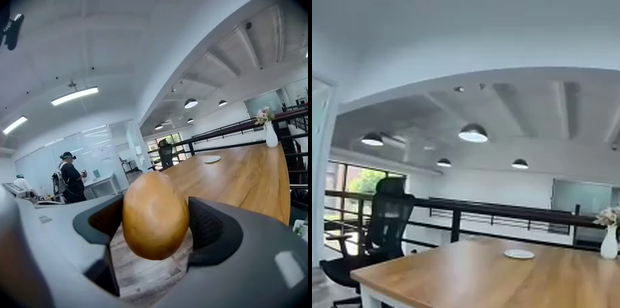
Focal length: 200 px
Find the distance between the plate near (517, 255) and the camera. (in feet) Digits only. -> 3.0
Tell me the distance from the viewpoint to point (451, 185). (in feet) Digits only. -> 27.7
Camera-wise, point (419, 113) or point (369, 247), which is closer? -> point (369, 247)
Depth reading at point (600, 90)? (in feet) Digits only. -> 12.6
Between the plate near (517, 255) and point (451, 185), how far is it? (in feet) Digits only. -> 24.9
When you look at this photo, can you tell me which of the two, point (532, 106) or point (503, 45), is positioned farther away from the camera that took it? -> point (532, 106)
